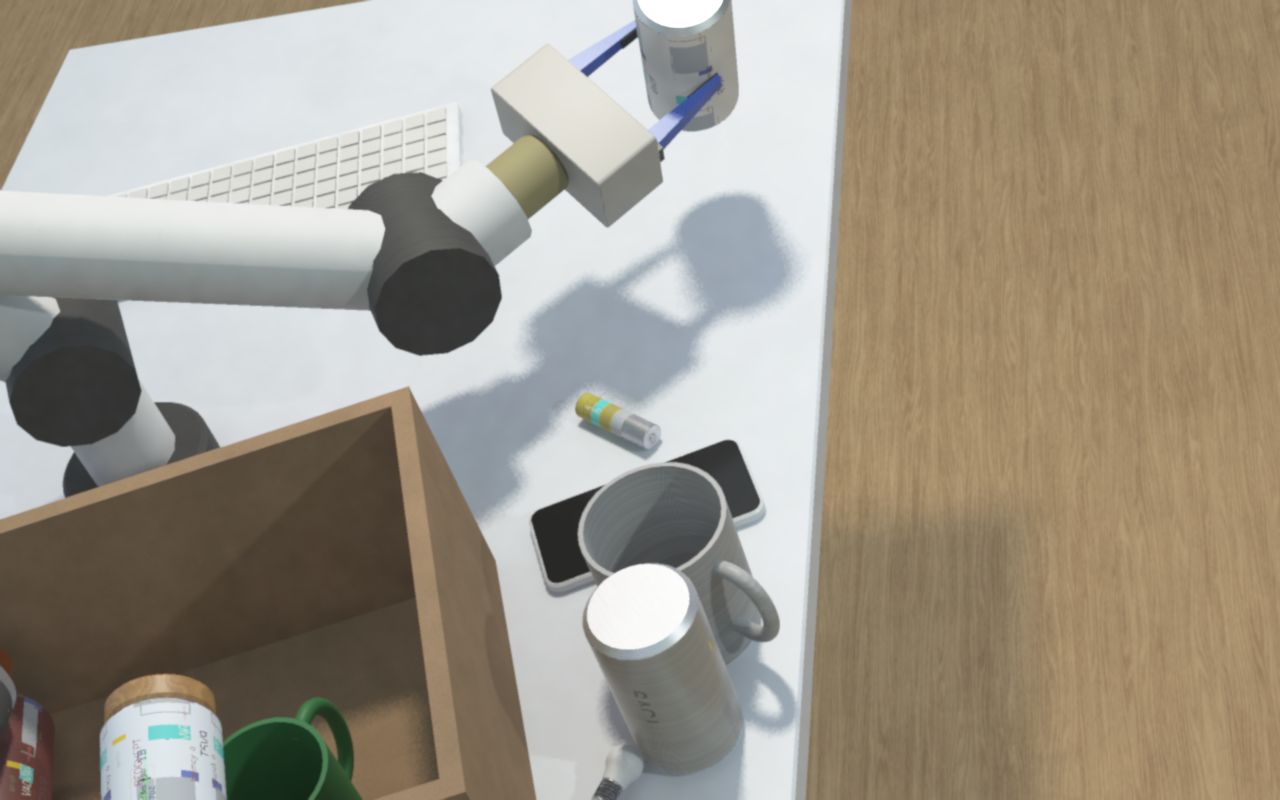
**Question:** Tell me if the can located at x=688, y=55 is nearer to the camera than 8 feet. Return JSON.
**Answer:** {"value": true}

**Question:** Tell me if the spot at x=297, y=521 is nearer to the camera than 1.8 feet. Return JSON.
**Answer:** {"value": false}

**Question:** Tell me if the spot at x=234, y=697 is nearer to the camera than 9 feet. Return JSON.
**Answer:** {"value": true}

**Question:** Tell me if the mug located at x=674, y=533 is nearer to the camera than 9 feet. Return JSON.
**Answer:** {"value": true}

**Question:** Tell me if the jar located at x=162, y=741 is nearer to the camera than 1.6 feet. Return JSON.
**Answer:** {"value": false}

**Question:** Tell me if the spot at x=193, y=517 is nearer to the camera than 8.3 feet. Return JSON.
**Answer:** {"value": true}

